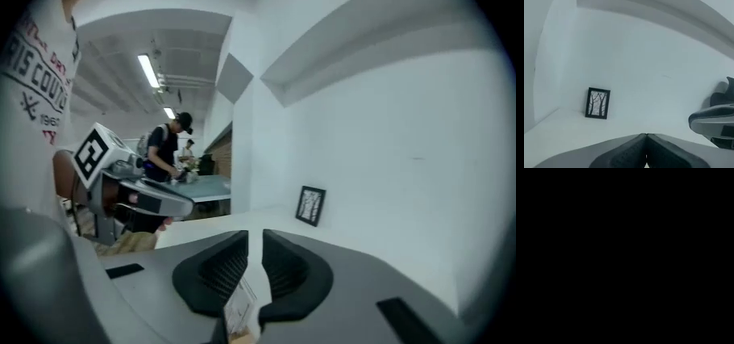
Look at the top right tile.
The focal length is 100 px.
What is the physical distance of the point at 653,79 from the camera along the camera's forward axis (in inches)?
22.00

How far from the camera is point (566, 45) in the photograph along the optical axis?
0.493 meters

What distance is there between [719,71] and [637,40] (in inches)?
26.37

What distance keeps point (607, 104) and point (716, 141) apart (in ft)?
1.583

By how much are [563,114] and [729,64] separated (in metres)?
1.220

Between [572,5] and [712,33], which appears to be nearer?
[572,5]

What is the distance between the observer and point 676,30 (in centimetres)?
53.4

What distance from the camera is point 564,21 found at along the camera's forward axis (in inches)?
16.17

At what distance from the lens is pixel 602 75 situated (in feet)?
1.740

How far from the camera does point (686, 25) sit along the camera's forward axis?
1.753ft

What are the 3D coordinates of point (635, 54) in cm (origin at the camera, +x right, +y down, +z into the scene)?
(3.0, -15.5, 53.3)

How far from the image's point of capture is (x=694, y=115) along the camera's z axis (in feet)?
0.518

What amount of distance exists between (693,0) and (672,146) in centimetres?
66.6

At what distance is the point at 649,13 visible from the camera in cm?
50.8

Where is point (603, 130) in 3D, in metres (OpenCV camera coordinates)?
(-0.115, 0.201, 0.422)

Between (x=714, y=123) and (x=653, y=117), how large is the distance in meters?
0.489

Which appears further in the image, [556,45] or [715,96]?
[715,96]

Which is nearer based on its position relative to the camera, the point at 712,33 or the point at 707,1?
the point at 707,1

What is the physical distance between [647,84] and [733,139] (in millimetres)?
474

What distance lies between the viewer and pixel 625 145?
0.083 m

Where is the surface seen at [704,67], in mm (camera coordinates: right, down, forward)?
(519, -120, 584)
